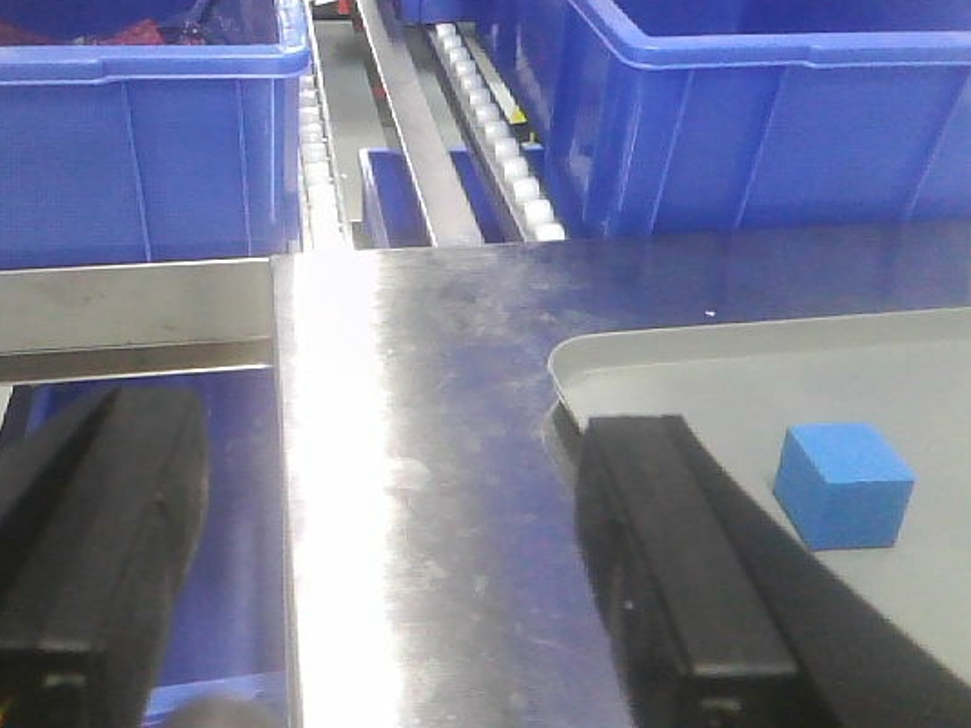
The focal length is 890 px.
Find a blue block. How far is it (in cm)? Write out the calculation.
Position in the image: (846, 485)
Edge pixels: (774, 487), (912, 487)
Size in the image = 912 − 774 = 138 px
Actual size ≈ 5.3 cm
Depth = focal length × actual size / size in the image = 890 × 5.3 / 138 = 34.2 cm
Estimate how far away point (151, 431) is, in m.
0.11
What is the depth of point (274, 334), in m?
0.51
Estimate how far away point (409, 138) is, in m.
0.74
